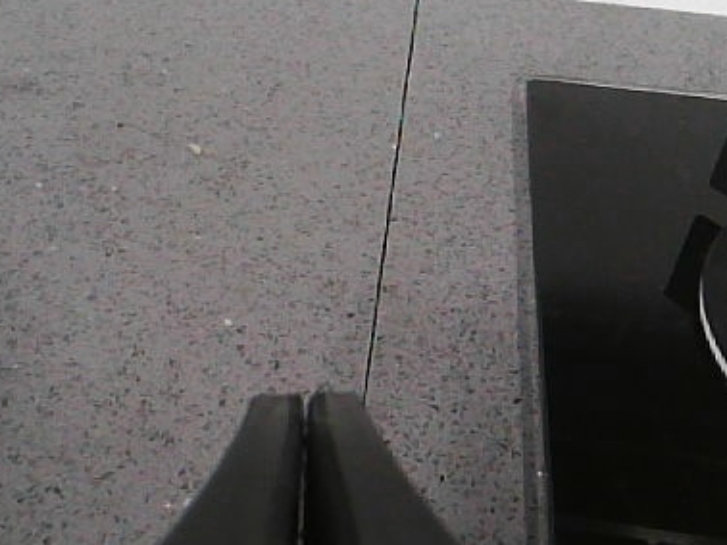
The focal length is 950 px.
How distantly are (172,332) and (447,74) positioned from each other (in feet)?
0.73

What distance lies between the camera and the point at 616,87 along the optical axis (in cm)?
48.3

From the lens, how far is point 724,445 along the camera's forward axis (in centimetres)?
31.6

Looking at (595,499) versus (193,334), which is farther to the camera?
(193,334)

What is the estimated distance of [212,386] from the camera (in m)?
0.32

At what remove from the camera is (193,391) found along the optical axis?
315mm

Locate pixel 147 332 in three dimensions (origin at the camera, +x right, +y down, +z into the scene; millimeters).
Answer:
(-75, 21, 331)

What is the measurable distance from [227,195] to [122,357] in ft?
0.32

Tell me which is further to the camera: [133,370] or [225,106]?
[225,106]

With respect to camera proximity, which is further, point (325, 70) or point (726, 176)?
point (325, 70)

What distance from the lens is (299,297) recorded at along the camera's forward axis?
35.4cm

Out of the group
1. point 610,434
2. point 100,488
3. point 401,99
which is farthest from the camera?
point 401,99

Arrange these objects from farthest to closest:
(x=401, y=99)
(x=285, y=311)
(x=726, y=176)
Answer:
(x=401, y=99) > (x=726, y=176) > (x=285, y=311)

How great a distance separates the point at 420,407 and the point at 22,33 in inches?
11.55

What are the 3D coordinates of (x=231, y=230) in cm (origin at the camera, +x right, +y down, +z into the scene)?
(-5.2, -1.7, 37.8)

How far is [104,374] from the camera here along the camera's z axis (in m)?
0.32

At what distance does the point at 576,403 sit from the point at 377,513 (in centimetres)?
24.8

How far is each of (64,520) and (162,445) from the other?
0.121 feet

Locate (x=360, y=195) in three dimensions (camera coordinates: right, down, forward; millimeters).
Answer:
(-1, -33, 404)

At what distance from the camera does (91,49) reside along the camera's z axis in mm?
468

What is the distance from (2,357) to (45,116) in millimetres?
147

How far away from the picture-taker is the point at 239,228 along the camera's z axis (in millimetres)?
379

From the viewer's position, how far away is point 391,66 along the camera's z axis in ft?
1.59
